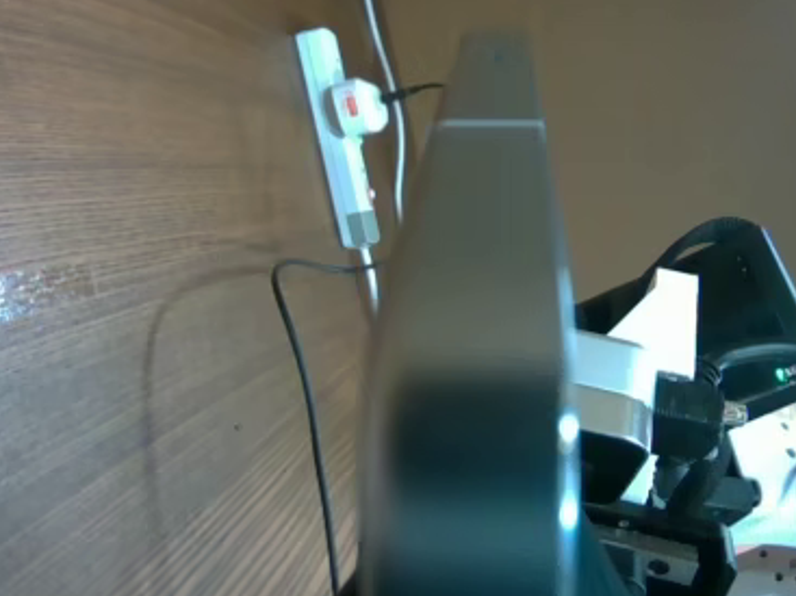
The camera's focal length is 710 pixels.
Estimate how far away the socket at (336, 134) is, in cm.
65.0
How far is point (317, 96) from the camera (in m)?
0.641
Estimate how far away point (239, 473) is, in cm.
39.8
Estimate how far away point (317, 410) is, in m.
0.519
